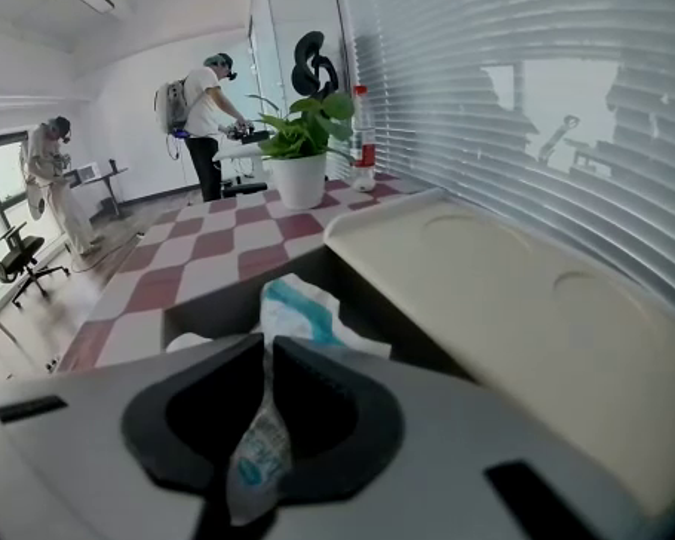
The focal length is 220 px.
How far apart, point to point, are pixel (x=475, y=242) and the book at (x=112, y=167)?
I can't see the book here.
Point to the box, then give the depth in inches.
(x=199, y=327), 5.6 in
Which of these is closer to the viewer: pixel (x=165, y=143) or pixel (x=160, y=297)?
Pixel (x=160, y=297).
